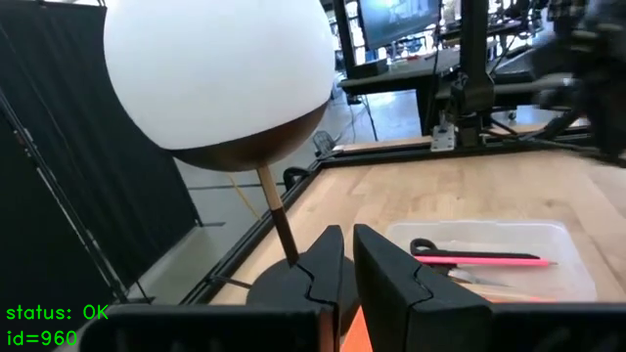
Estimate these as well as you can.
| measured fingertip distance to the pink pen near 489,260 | 342 millimeters. |
